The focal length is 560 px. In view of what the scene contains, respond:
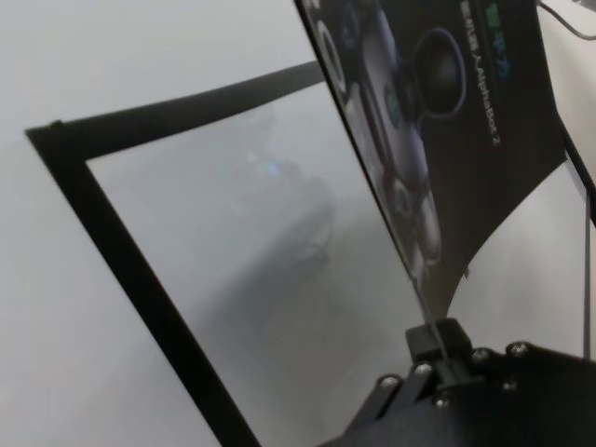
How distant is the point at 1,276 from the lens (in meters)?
0.284

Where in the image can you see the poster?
(467, 121)
